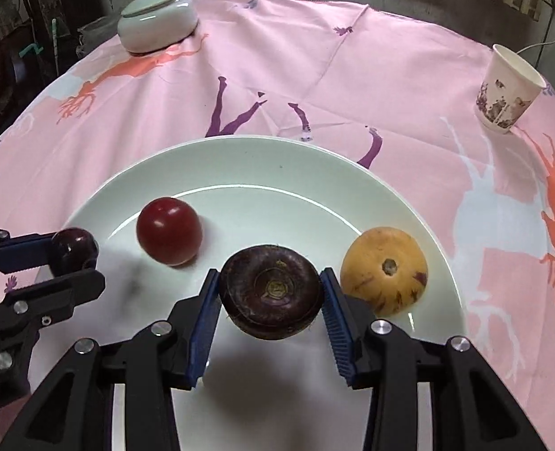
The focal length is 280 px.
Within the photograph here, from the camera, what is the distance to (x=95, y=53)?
0.35m

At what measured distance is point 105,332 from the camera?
0.14m

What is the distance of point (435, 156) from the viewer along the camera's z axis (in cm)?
20.1

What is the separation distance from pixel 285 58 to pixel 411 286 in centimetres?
29.0

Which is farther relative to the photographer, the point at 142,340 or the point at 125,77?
the point at 125,77

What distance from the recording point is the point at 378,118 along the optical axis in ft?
0.74

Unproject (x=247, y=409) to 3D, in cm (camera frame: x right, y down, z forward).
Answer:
(-1.5, 9.8, 12.1)

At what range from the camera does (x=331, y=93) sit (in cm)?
24.8

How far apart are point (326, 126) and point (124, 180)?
0.17 metres

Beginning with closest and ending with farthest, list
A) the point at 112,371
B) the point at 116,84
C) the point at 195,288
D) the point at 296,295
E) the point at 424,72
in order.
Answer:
1. the point at 112,371
2. the point at 296,295
3. the point at 195,288
4. the point at 424,72
5. the point at 116,84

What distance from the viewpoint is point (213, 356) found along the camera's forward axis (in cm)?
13.5

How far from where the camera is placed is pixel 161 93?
0.847 feet

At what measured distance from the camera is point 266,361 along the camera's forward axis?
13.4 cm

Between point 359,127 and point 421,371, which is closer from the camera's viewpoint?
point 421,371

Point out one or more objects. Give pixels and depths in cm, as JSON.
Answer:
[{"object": "ringed stem scar", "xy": [272, 290], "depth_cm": 10.6}, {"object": "pale green lidded ceramic jar", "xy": [156, 22], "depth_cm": 29.3}, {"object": "wide white round plate", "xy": [258, 165], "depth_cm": 17.2}, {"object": "pink printed tablecloth", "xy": [366, 63], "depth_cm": 27.4}, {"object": "glossy red round plum", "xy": [169, 237], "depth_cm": 13.8}]

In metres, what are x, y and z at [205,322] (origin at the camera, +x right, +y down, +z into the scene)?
(-0.025, 0.033, 0.088)

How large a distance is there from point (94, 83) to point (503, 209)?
525 mm

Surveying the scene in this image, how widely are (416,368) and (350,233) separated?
0.325 ft
